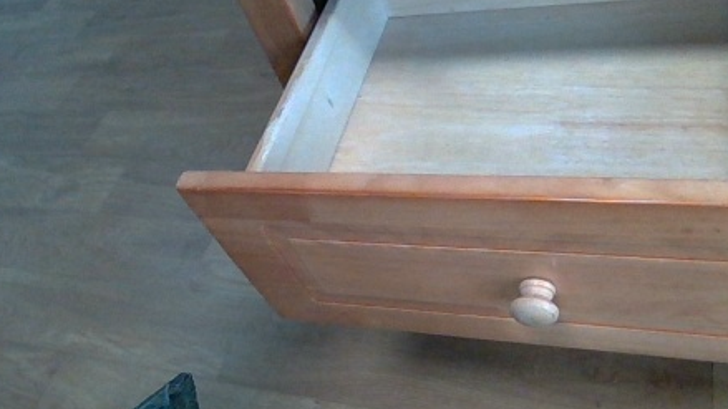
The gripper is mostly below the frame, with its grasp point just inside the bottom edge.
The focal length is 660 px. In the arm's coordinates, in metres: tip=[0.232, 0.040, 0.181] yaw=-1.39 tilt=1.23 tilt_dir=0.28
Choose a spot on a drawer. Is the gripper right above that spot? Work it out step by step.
Drawer: at (567, 287)
Going straight down, the gripper lands: below the picture
Error right in the picture ≈ 0.024 m
Error up in the picture ≈ 0.150 m
Picture right, in the arm's axes = (cos(yaw), sin(yaw)) = (cos(-1.39), sin(-1.39)) = (0.180, -0.984)
Picture up, in the arm's axes = (-sin(yaw), cos(yaw)) = (0.984, 0.180)
Move = error right × picture right + error up × picture up = 0.024 × (0.180, -0.984) + 0.150 × (0.984, 0.180) = (0.152, 0.003) m
Target = tip + move = (0.232, 0.040) + (0.152, 0.003) = (0.384, 0.043) m
Distance to move = √(0.152² + 0.003²) = 0.152 m
Lined up (within 0.02 m)? 0.152 ≥ 0.02, so no
